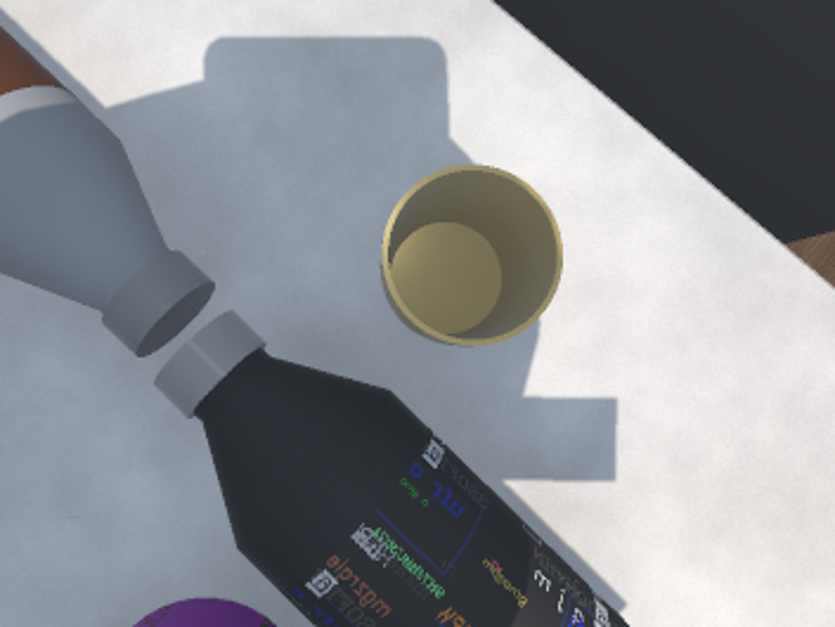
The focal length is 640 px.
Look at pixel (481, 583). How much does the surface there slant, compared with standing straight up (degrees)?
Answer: 66
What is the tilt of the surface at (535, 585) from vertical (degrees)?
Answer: 46
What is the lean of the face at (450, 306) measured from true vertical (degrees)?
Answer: 90
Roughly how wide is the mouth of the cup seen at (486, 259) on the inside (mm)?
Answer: 43
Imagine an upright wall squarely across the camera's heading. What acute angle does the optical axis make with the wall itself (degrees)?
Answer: 7
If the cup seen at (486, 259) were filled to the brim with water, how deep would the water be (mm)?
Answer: 48
